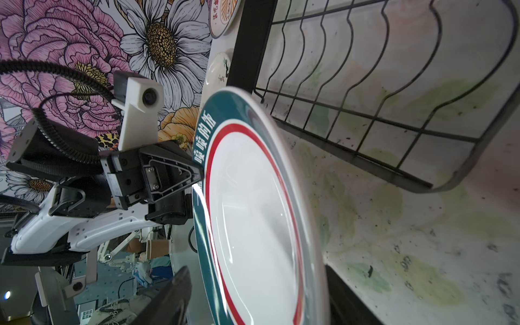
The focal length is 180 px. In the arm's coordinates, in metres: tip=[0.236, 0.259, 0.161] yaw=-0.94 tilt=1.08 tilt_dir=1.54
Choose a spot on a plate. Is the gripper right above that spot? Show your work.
Plate: at (260, 259)
Spot straight below the gripper: (378, 236)
Offset right in the image ≈ -0.041 m
Offset up in the image ≈ -0.010 m
Image right, in the arm's axes = (cos(yaw), sin(yaw)) = (cos(-0.94), sin(-0.94)) = (0.590, -0.808)
Image up, in the arm's axes = (-sin(yaw), cos(yaw)) = (0.808, 0.590)
Move = offset right × image right + offset up × image up = -0.041 × (0.590, -0.808) + (-0.010) × (0.808, 0.590) = (-0.032, 0.027) m
New position = tip + move = (0.236, 0.259) + (-0.032, 0.027) = (0.204, 0.286) m
Length of the move = √((-0.032)² + 0.027²) = 0.042 m
Lined up (within 0.02 m)? 0.042 ≥ 0.02, so no
